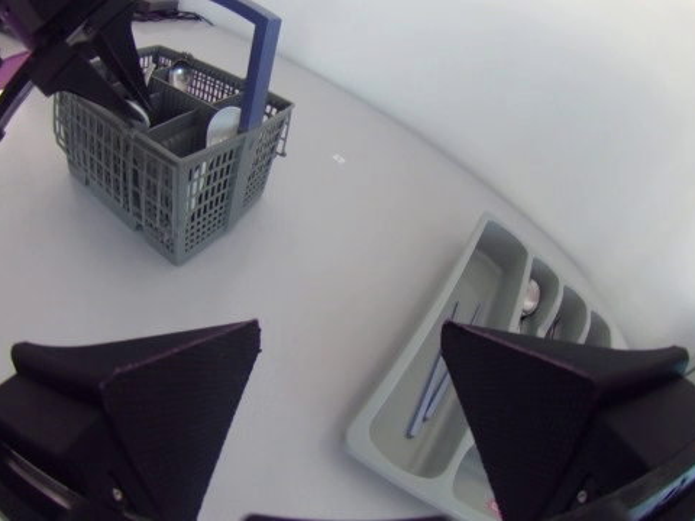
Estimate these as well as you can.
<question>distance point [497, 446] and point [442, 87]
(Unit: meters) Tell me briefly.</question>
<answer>The estimated distance from point [442, 87] to point [497, 446] is 0.673 m.</answer>
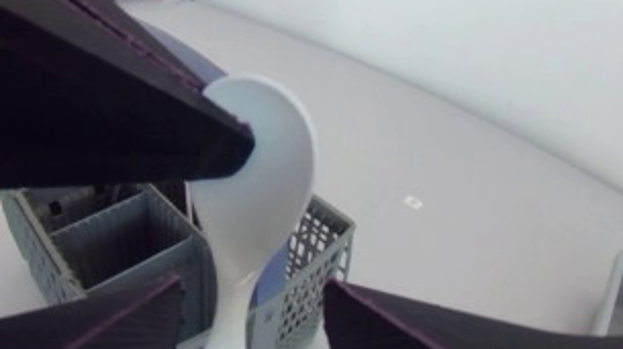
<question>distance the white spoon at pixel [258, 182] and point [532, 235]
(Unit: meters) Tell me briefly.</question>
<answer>The estimated distance from point [532, 235] to the white spoon at pixel [258, 182] is 0.448 m.</answer>
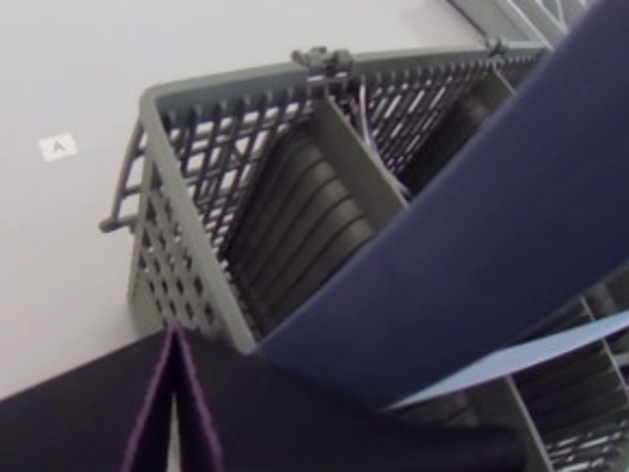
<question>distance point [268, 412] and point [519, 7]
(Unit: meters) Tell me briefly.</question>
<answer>The estimated distance from point [519, 7] to point [268, 412] is 0.569 m.</answer>
